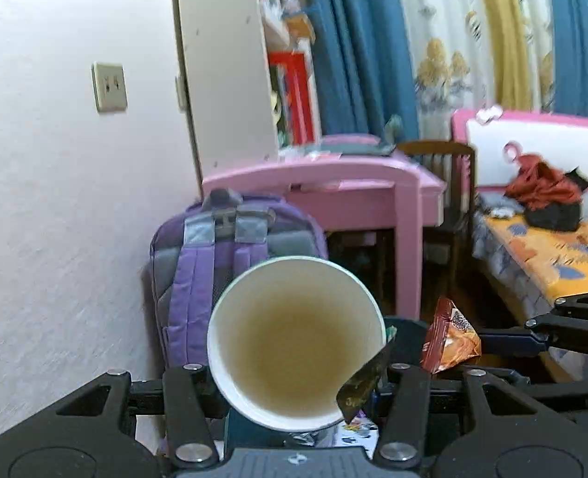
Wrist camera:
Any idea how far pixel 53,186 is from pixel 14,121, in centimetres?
10.7 cm.

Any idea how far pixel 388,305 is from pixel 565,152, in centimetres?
134.1 cm.

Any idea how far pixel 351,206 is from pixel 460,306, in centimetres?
104.4 cm.

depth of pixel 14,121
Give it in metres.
0.303 m.

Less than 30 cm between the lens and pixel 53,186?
No.

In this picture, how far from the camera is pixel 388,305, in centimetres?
159.9 cm.

